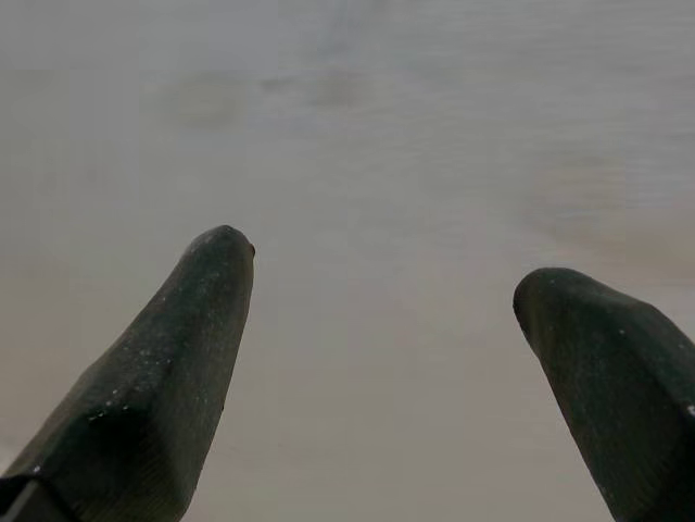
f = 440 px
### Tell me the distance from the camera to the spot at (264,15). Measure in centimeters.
23.3 centimetres

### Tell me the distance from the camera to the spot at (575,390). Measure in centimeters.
7.9 centimetres

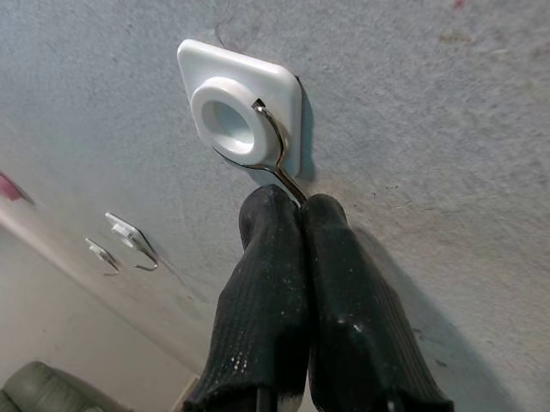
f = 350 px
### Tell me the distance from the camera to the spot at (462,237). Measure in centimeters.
11.8 centimetres

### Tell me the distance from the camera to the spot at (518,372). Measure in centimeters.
16.2 centimetres

